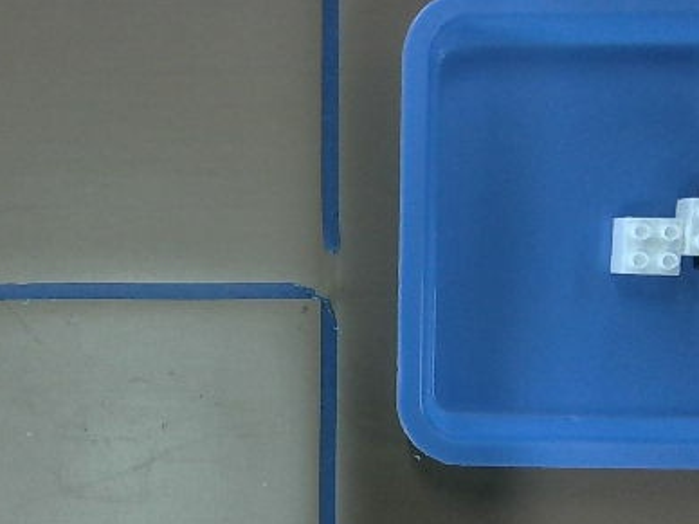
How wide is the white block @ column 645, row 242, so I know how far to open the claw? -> Edge to edge, the white block @ column 645, row 242 spans 0.038 meters.
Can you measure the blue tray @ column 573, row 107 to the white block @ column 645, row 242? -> The vector from the blue tray @ column 573, row 107 to the white block @ column 645, row 242 has a length of 0.089 meters.
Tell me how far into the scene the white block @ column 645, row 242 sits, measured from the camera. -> The distance from the camera to the white block @ column 645, row 242 is 0.473 meters.
